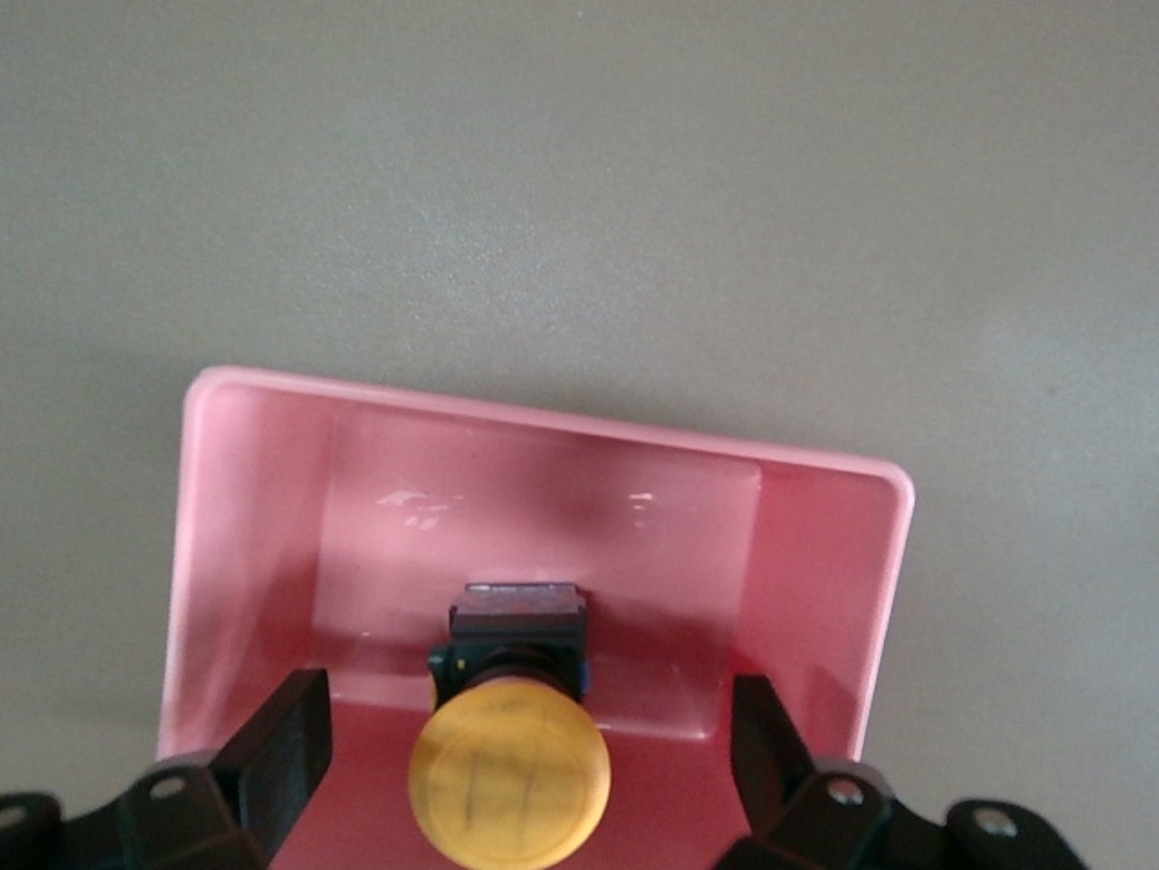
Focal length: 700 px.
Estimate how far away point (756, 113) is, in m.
0.20
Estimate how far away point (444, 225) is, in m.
0.20
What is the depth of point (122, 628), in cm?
20.5
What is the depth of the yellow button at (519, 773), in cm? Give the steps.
Real size ~ 3.8 cm
Opposite edges: (410, 773), (609, 773)
Size in pixels = 609 - 410 = 199 px
Distance = focal length * real size / size in pixels = 700 * 3.8 / 199 = 13.4 cm
